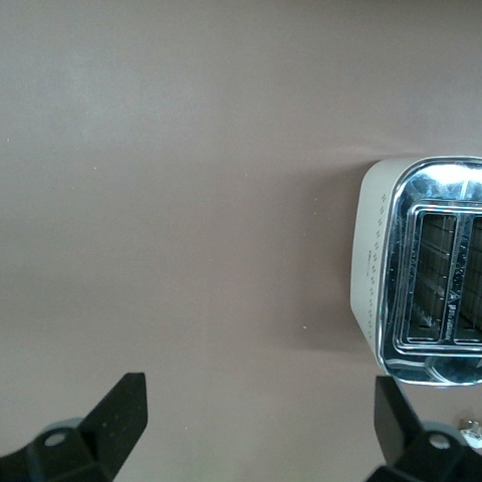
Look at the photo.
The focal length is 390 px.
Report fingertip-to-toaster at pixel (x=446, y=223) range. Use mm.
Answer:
312 mm.
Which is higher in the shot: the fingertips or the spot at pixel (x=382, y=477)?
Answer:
The fingertips.
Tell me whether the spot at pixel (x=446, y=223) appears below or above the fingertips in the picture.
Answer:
Above.
